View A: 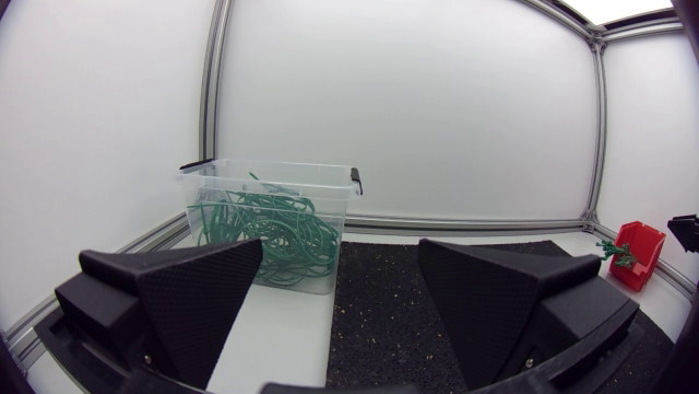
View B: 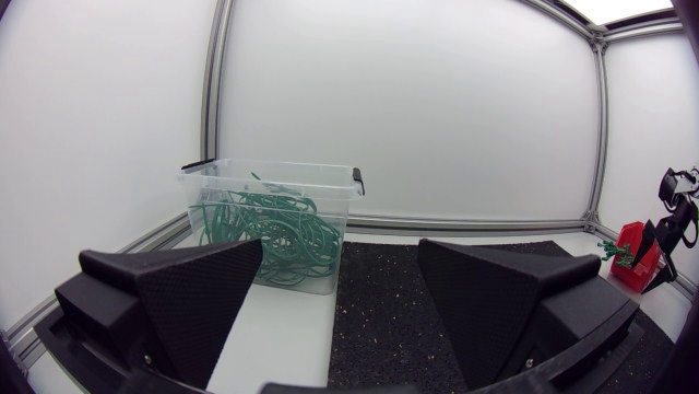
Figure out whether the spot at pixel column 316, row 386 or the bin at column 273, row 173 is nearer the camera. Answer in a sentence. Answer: Looking at the bin at column 273, row 173 and the spot at pixel column 316, row 386, the camera sits closer to the spot at pixel column 316, row 386.
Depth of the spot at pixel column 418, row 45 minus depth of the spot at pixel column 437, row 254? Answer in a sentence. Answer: The distance from the camera to the spot at pixel column 418, row 45 exceeds that to the spot at pixel column 437, row 254 by 0.470 meters.
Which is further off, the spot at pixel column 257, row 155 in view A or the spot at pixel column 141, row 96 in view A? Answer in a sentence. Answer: Out of the spot at pixel column 257, row 155 in view A and the spot at pixel column 141, row 96 in view A, the one further from the camera is the spot at pixel column 257, row 155 in view A.
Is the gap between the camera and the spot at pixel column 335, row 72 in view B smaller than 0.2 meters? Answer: no
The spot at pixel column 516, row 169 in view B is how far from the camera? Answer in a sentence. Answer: The depth of the spot at pixel column 516, row 169 in view B is 0.599 meters.
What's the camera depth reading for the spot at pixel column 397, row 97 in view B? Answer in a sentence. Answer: The spot at pixel column 397, row 97 in view B is at a depth of 0.586 meters.
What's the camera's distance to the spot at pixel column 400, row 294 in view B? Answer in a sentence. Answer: The depth of the spot at pixel column 400, row 294 in view B is 0.342 meters.
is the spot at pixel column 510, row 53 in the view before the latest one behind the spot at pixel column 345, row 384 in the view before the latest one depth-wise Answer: yes
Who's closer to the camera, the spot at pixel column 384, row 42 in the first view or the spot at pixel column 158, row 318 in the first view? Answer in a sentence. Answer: Comparing how far the spot at pixel column 384, row 42 in the first view and the spot at pixel column 158, row 318 in the first view are from the camera, the nearer is the spot at pixel column 158, row 318 in the first view.
